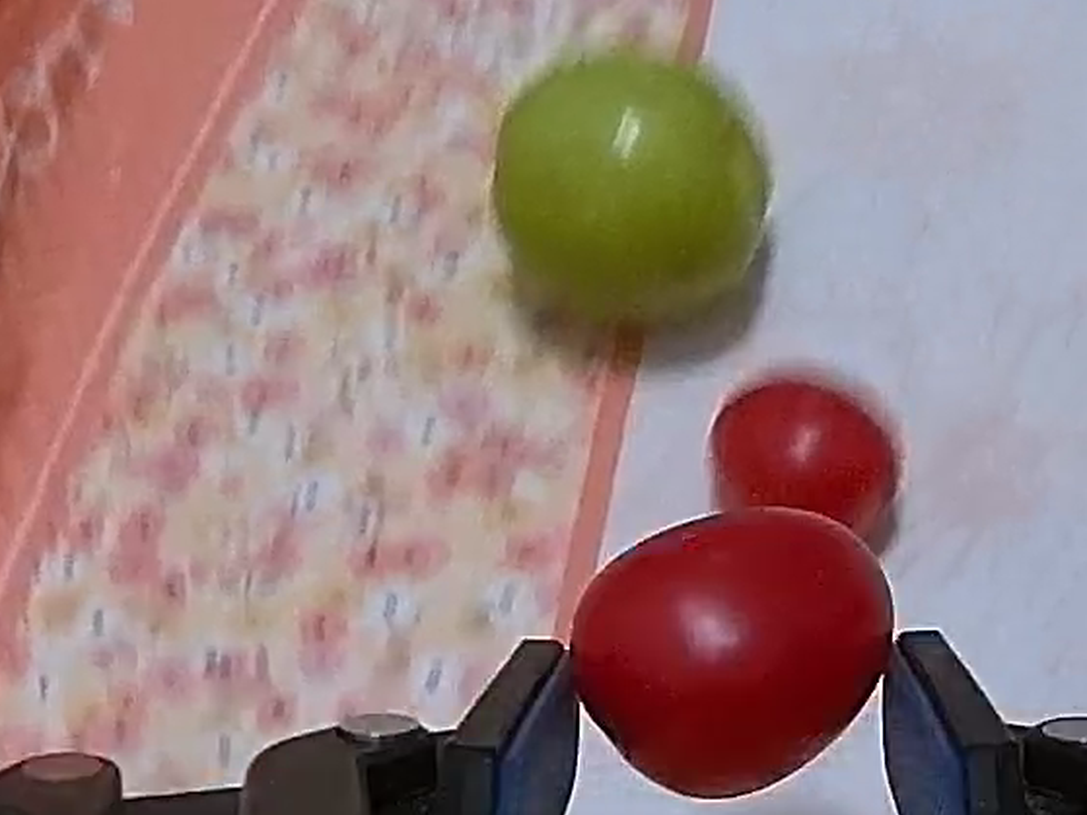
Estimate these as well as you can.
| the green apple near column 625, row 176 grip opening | 5.2 centimeters |
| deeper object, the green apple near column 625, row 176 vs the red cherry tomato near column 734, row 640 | The green apple |
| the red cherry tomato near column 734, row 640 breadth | 3.2 centimeters |
